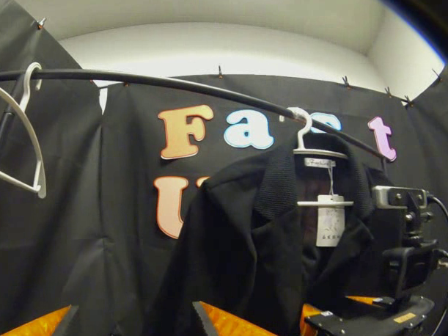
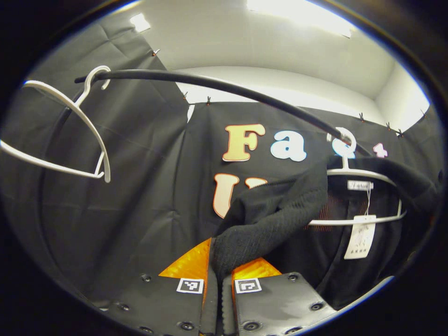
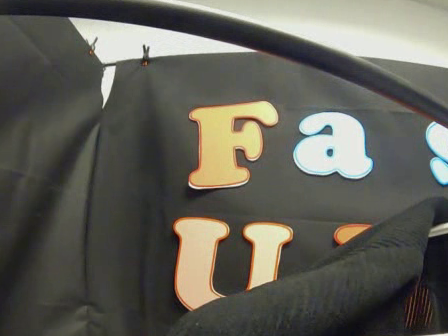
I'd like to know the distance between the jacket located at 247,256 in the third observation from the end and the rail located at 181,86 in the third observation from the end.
31.8 cm
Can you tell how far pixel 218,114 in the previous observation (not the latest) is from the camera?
114.2 cm
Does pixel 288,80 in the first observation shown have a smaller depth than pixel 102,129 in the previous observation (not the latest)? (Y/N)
N
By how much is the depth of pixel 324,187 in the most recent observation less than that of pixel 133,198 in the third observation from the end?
20.8 cm
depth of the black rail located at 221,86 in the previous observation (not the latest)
19.1 cm
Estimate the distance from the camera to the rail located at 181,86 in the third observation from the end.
35.7 cm
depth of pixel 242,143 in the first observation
114.3 cm
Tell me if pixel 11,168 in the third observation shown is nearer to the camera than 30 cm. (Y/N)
N
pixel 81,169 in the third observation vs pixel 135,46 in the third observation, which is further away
Pixel 135,46 in the third observation
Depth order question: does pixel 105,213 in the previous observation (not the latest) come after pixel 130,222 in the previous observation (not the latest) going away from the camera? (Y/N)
N
